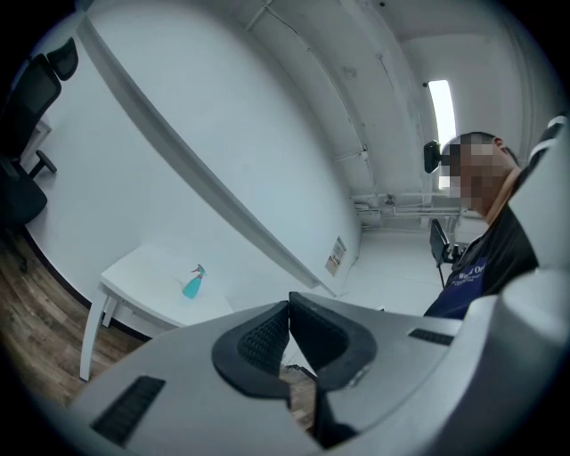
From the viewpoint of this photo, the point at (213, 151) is 78 centimeters away.
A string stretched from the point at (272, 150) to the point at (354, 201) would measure 186 centimeters.
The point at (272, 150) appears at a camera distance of 110 centimeters.
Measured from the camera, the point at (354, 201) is 232 centimeters away.
